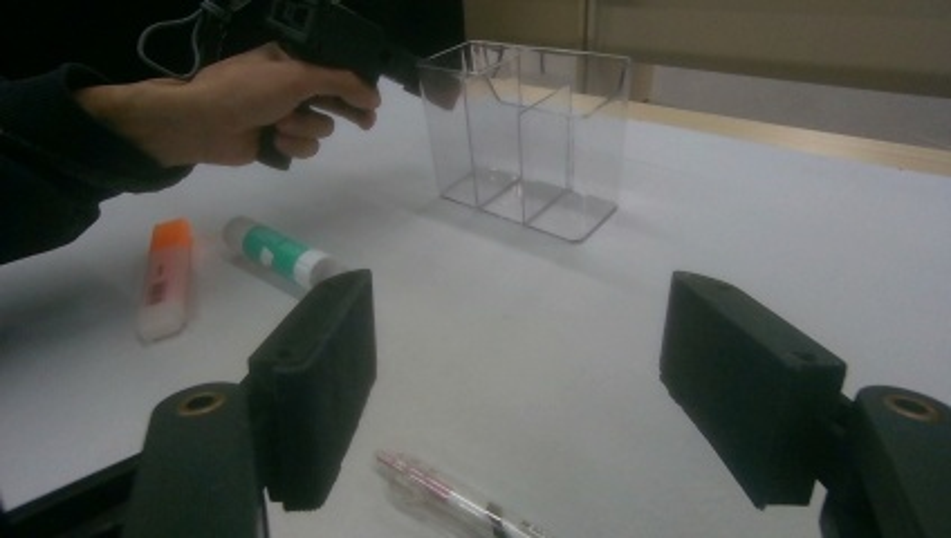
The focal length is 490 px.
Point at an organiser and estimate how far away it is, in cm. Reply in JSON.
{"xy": [487, 84], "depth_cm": 28.9}
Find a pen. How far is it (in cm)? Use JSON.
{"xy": [420, 483], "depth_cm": 19.6}
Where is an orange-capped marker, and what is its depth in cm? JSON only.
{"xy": [162, 308], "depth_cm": 28.5}
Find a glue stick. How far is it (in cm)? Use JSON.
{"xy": [299, 263], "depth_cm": 29.2}
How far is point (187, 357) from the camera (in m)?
0.270
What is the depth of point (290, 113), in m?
0.312
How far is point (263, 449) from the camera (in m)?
0.067
